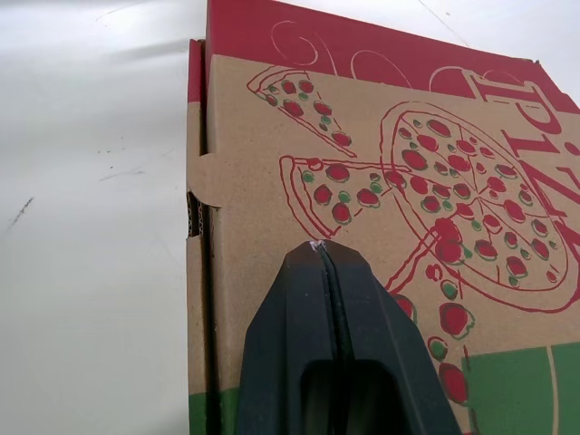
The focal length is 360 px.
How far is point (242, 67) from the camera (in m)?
0.137
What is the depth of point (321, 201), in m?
0.115
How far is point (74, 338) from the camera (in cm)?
16.9
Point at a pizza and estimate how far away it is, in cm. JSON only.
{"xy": [474, 212], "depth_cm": 13.5}
